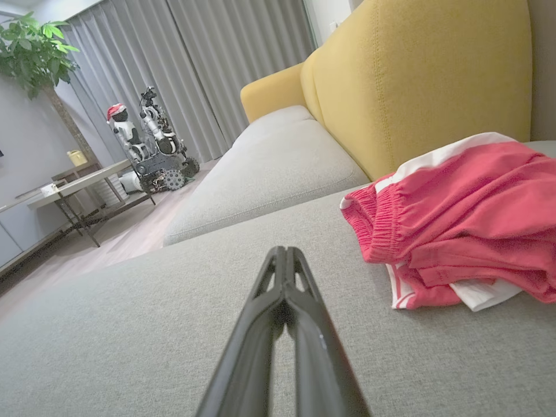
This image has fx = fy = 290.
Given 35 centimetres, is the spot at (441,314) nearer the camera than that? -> Yes
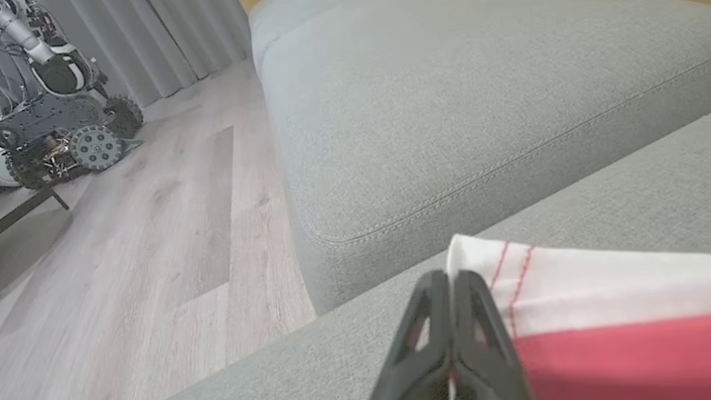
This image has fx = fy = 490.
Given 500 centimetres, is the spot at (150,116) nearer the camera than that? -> Yes
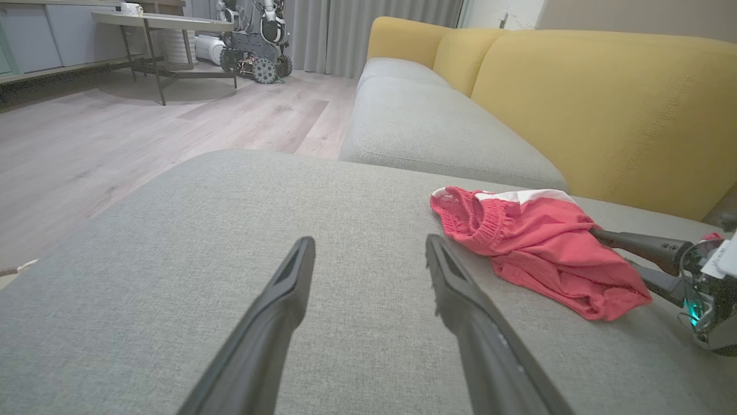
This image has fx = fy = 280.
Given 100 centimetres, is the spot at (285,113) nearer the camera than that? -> No
